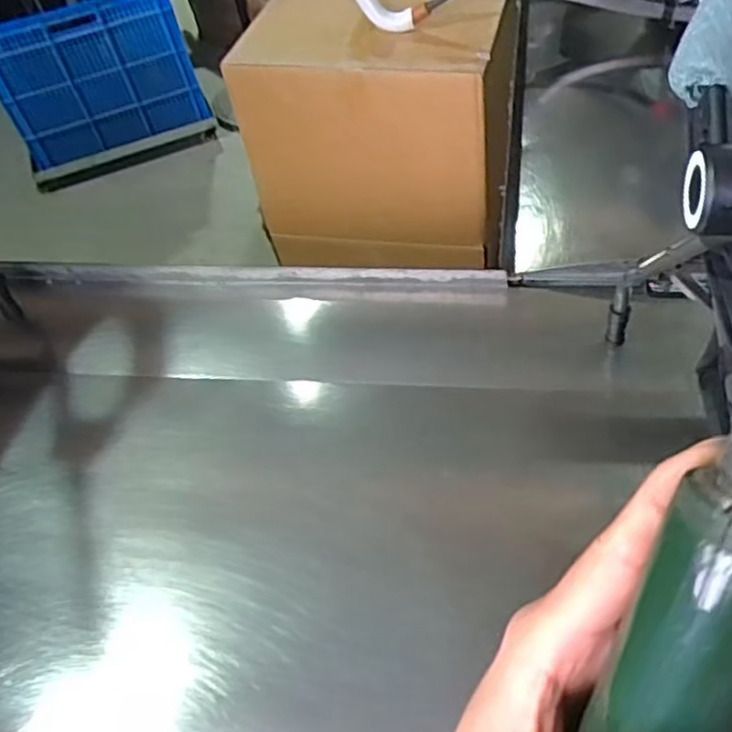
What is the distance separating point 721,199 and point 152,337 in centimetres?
90.1

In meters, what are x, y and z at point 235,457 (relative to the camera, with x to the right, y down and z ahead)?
(-0.192, 0.134, 1.095)

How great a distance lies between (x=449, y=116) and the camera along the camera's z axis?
151.5cm

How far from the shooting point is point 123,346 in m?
1.106

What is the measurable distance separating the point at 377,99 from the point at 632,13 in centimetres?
56.6

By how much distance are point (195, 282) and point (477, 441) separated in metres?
0.538

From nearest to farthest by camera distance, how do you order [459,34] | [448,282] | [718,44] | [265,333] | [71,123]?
[718,44] < [448,282] < [265,333] < [459,34] < [71,123]

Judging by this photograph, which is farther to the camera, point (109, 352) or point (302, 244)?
point (302, 244)

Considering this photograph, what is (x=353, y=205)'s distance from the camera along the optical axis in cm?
184.7

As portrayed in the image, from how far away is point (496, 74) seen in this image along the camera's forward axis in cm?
142.4

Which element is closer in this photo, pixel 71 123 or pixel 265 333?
pixel 265 333

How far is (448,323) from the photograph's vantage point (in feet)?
3.584

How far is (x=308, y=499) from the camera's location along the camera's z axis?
2.917 ft

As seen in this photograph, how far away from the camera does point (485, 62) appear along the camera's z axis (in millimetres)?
1440

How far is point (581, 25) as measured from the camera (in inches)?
57.98

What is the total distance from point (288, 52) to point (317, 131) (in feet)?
0.602

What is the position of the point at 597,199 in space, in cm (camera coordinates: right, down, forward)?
(39.0, -28.0, 116.4)

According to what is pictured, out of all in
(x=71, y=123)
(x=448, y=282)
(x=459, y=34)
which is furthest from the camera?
(x=71, y=123)

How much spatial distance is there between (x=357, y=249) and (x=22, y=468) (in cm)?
118.3

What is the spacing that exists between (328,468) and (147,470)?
0.871ft

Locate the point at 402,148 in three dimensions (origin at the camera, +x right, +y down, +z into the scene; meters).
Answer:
(0.085, -0.510, 1.653)

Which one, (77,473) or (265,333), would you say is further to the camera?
(265,333)

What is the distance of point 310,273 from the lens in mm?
1170
